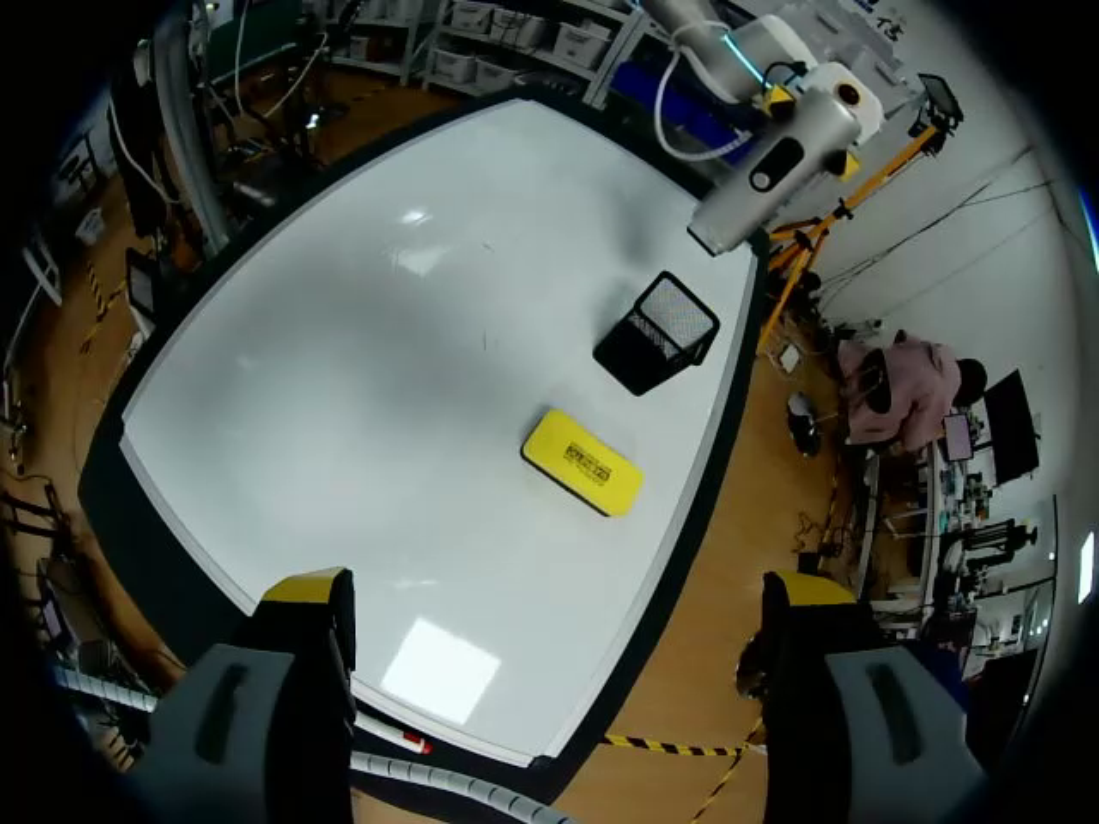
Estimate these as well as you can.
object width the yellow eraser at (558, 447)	2 inches
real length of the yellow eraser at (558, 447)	4 inches
